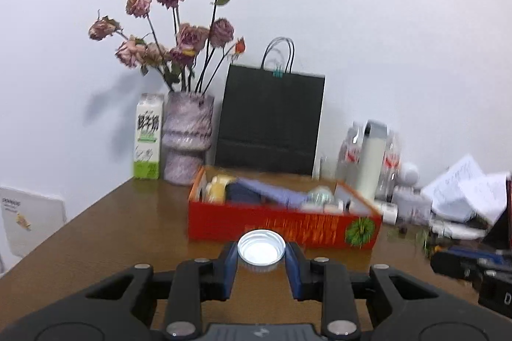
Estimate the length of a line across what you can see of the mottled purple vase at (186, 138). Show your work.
Real size ≈ 12.9 cm
Edges: (162, 136), (211, 140)
Size in pixels = √((211 − 162)² + (140 − 136)²) = 49 px
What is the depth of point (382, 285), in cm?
8.0
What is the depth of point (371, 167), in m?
0.68
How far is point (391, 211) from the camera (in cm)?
61.2
